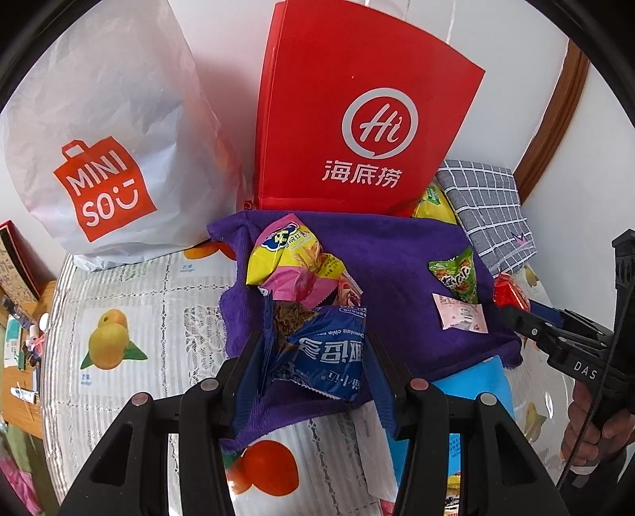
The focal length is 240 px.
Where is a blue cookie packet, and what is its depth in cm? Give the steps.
Location: (320, 357)
Opposite edges: (264, 344), (362, 354)
Size in the image = √((362 − 264)² + (354 − 344)²) = 99 px
Actual size ≈ 4.6 cm
Distance = focal length × actual size / size in the image = 240 × 4.6 / 99 = 11.2 cm
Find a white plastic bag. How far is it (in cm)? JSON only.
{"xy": [120, 156], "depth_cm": 12.6}
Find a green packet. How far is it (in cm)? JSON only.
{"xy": [457, 273], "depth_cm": 27.7}
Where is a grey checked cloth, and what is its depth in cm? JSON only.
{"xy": [481, 192], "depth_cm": 37.9}
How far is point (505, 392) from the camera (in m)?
0.161
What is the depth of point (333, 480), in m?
0.152
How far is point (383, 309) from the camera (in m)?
0.259
